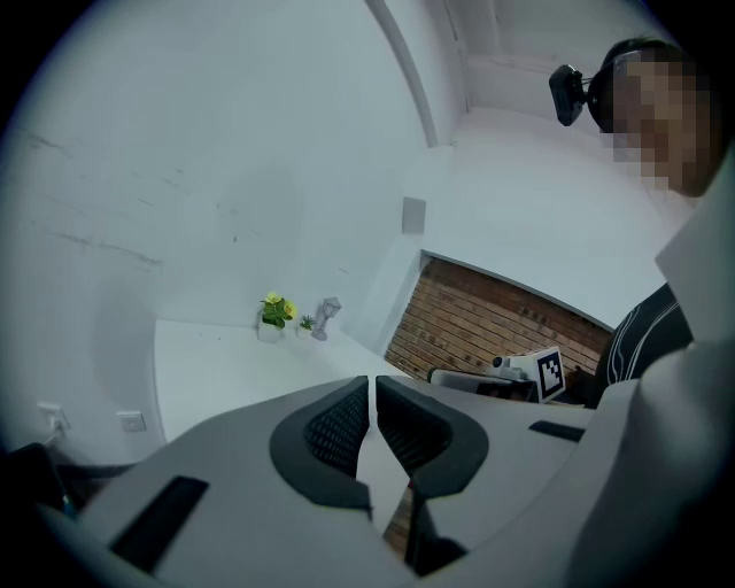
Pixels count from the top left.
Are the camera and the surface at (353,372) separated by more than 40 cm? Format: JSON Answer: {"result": true}
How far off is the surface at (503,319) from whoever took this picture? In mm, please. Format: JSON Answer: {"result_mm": 898}
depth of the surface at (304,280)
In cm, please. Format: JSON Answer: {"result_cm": 63.3}
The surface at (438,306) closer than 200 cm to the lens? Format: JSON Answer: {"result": true}
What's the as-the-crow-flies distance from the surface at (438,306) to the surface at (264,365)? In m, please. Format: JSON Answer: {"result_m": 1.023}
